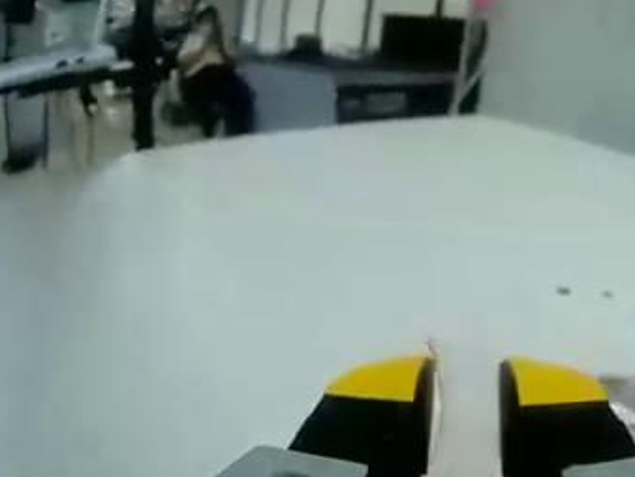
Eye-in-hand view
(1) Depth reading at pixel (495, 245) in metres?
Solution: 0.30 m, roughly.
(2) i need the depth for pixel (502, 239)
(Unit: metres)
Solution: Roughly 0.31 m from the viewpoint.
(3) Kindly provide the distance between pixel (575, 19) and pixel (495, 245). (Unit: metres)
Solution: Approximately 2.29 m.
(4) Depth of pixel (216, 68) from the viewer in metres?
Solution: 2.70 m from the camera.
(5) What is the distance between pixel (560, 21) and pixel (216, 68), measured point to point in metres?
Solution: Somewhere around 2.38 m.
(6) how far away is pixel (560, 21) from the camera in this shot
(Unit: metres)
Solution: It's roughly 1.75 m from the lens.
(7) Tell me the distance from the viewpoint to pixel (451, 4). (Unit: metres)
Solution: Close to 2.85 m.
